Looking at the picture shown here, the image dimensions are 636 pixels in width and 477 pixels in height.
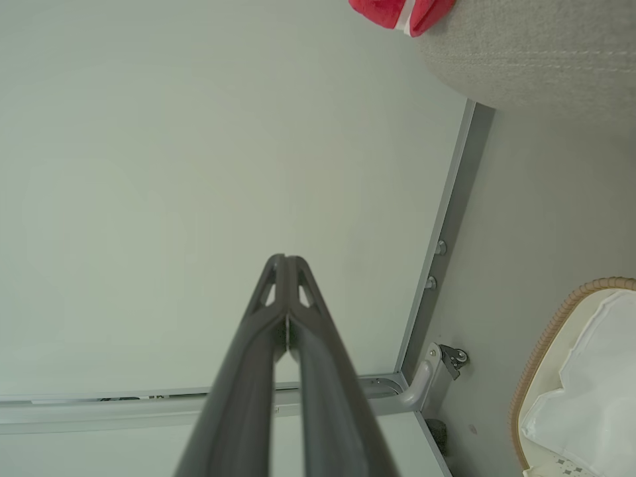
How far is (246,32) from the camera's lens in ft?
1.718

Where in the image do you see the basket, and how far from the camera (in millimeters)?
(582, 371), 414 millimeters

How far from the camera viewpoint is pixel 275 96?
0.578 metres

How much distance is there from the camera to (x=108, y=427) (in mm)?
708

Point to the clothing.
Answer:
(403, 11)

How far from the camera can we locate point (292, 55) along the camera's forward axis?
554mm

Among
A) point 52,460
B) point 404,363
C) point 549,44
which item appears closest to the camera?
point 549,44

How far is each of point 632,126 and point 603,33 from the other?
6.1 cm

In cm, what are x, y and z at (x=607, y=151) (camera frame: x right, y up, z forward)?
(39.6, 12.0, 47.9)

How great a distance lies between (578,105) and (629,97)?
0.127 feet

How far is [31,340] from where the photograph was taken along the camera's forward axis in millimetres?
691

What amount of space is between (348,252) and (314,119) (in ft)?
1.000

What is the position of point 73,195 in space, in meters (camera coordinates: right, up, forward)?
(-0.470, 0.083, 0.566)

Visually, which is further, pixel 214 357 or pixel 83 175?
pixel 214 357

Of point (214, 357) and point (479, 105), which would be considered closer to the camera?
point (479, 105)

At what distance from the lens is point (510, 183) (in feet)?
2.138

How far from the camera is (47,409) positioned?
70.5 cm

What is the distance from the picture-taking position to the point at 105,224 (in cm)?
60.6

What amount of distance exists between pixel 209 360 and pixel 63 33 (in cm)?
76.0
